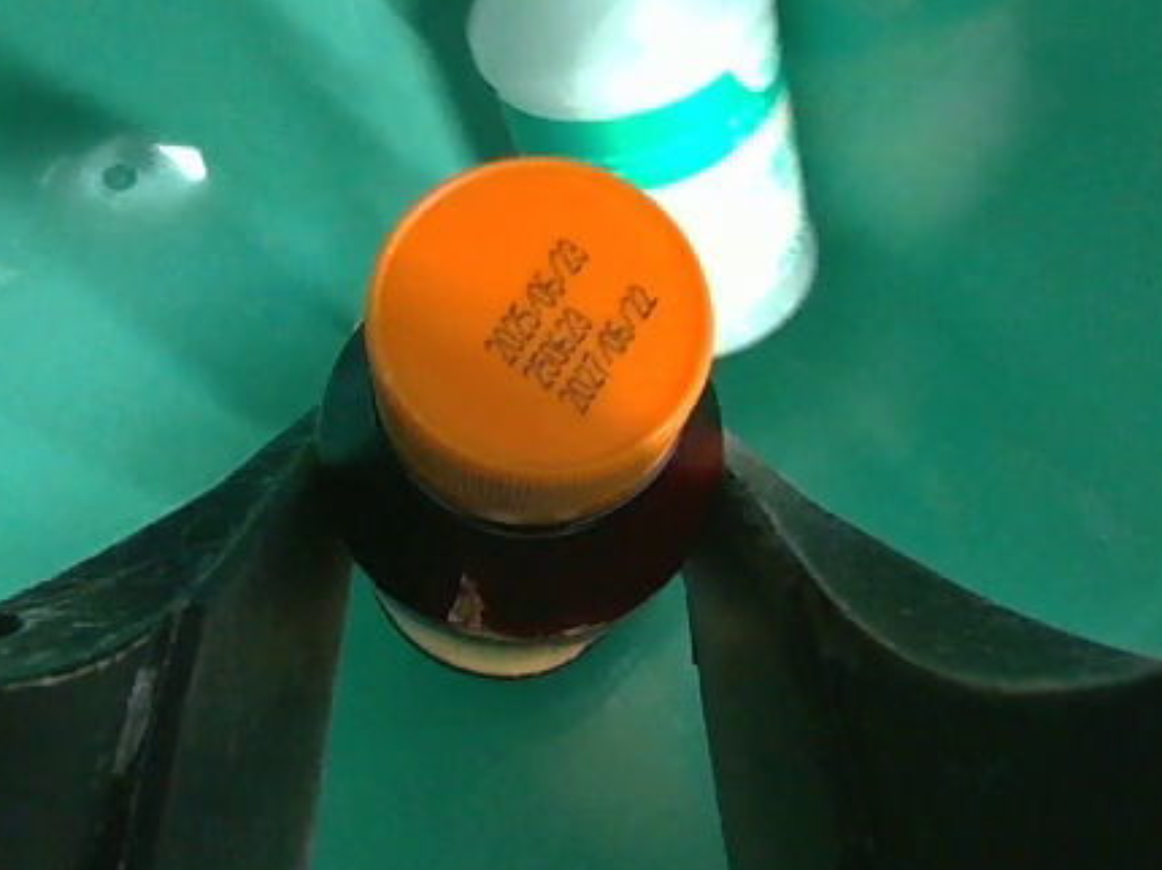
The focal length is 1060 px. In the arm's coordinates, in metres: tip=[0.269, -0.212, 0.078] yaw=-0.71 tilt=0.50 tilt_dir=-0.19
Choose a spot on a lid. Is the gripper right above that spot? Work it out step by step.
Lid: at (539, 298)
Where the gripper would land: (381, 234)
Gap right in the image ~ -0.012 m, after correcting for the viewing angle (in raw pixels, the point is right of the landing spot)
Gap up in the image ~ 0.049 m, after correcting for the viewing angle (in raw pixels, the point is below the landing spot)
Image right, in the arm's axes = (cos(yaw), sin(yaw)) = (cos(-0.71), sin(-0.71)) = (0.758, -0.652)
Image up, in the arm's axes = (-sin(yaw), cos(yaw)) = (0.652, 0.758)
Move = gap right * image right + gap up * image up = -0.012 * (0.758, -0.652) + 0.049 * (0.652, 0.758) = (0.023, 0.045) m
Target = tip + move = (0.269, -0.212) + (0.023, 0.045) = (0.292, -0.167) m
Distance to move = sqrt(0.023**2 + 0.045**2) = 0.051 m
Lined up (within 0.02 m)? 0.051 >= 0.02, so no
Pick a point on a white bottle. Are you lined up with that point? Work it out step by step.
White bottle: at (622, 14)
Where the gripper would land: (381, 234)
Gap right in the image ~ 0.024 m
Gap up in the image ~ 0.051 m
Image right, in the arm's axes = (cos(yaw), sin(yaw)) = (cos(-0.71), sin(-0.71)) = (0.758, -0.652)
Image up, in the arm's axes = (-sin(yaw), cos(yaw)) = (0.652, 0.758)
Move = gap right * image right + gap up * image up = 0.024 * (0.758, -0.652) + 0.051 * (0.652, 0.758) = (0.051, 0.023) m
Target = tip + move = (0.269, -0.212) + (0.051, 0.023) = (0.320, -0.189) m
Distance to move = sqrt(0.051**2 + 0.023**2) = 0.056 m
Lined up (within 0.02 m)? 0.056 >= 0.02, so no
